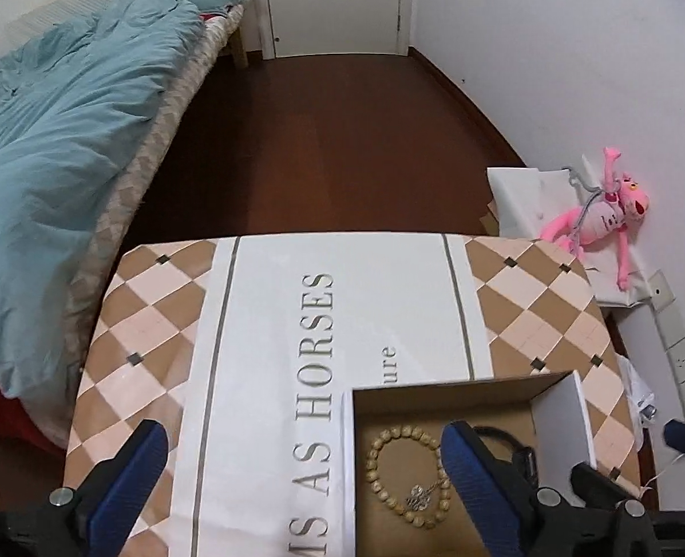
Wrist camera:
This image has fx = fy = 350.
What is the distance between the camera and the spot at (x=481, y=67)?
126.6 centimetres

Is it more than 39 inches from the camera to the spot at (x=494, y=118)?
Yes

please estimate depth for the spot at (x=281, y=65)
184.9 centimetres

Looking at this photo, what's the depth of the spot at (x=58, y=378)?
26.2 centimetres

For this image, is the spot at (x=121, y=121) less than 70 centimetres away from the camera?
Yes

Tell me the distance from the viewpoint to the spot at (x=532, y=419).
26.2 centimetres

